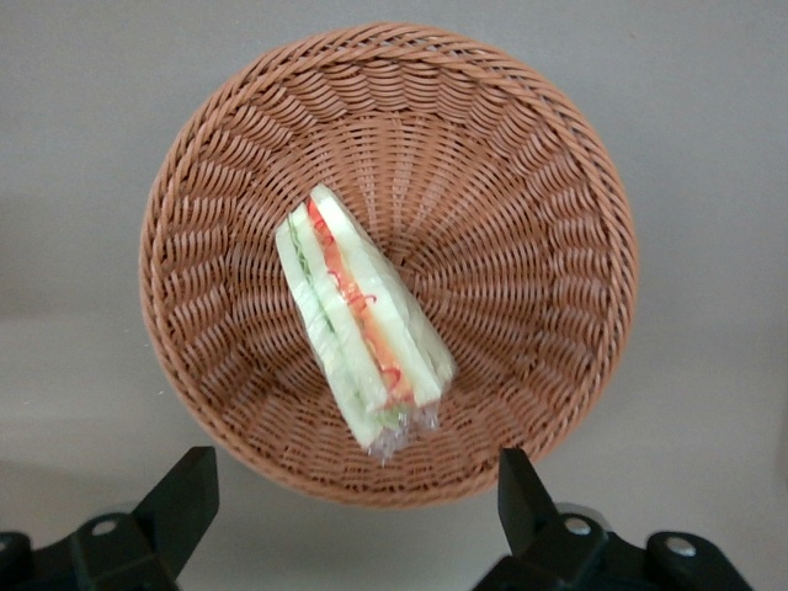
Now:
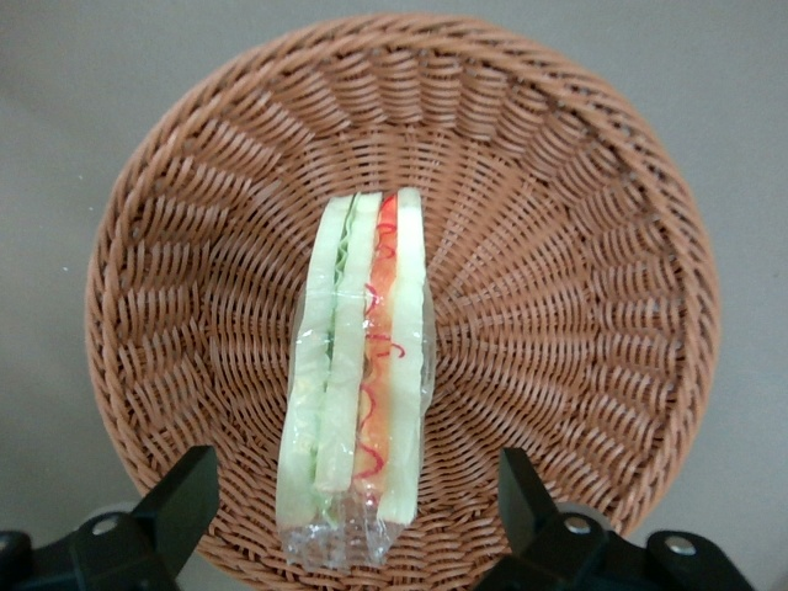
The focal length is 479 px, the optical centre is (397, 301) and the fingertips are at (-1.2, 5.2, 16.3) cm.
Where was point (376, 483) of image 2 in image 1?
[402, 387]
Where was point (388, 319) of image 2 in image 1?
[353, 283]
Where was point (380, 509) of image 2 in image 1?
[416, 400]
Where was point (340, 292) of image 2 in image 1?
[316, 287]
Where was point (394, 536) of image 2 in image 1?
[436, 409]
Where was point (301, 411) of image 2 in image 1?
[335, 375]
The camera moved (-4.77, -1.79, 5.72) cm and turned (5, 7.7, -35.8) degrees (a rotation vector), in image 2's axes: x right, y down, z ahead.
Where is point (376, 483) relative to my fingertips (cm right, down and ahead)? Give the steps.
In image 1: (402, 387)
Lens distortion: small
Corrected for the turn = (402, 387) rotated by (-5, -7.7, 35.8) degrees = (275, 396)
Shift in x = 275 - 376 = -101 px
Pixels from centre = 275 - 397 = -122 px
Depth = (focal length * move right - pixels from centre * move ahead) / shift = (479 * (-4.77) - (-122) * 5.72) / (-101) = (-2284.83 - (-697.84)) / (-101) = -1586.99 / (-101) = 15.7 cm
Right of the camera = (x - centre x) * depth / focal length = (376 - 397) * 15.7 / 479 = -0.7 cm
Down from the camera = (y - centre y) * depth / focal length = (483 - 301) * 15.7 / 479 = 6.0 cm
Offset = (right, down, depth) - fingertips = (-0.7, 6.0, 15.7) - (-1.2, 5.2, 16.3) = (0.5, 0.8, -0.6) cm
Is that point where the fingertips would close? yes
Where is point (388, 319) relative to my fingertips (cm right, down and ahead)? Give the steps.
In image 1: (353, 283)
Lens distortion: small
Corrected for the turn = (353, 283) rotated by (-5, -7.7, 35.8) degrees = (298, 280)
Shift in x = 298 - 388 = -90 px
Pixels from centre = 298 - 397 = -99 px
Depth = (focal length * move right - pixels from centre * move ahead) / shift = (479 * (-4.77) - (-99) * 5.72) / (-90) = (-2284.83 - (-566.28)) / (-90) = -1718.55 / (-90) = 19.1 cm
Right of the camera = (x - centre x) * depth / focal length = (388 - 397) * 19.1 / 479 = -0.4 cm
Down from the camera = (y - centre y) * depth / focal length = (319 - 301) * 19.1 / 479 = 0.7 cm
Offset = (right, down, depth) - fingertips = (-0.4, 0.7, 19.1) - (-1.2, 5.2, 16.3) = (0.8, -4.5, 2.8) cm
Is that point where the fingertips would close? no
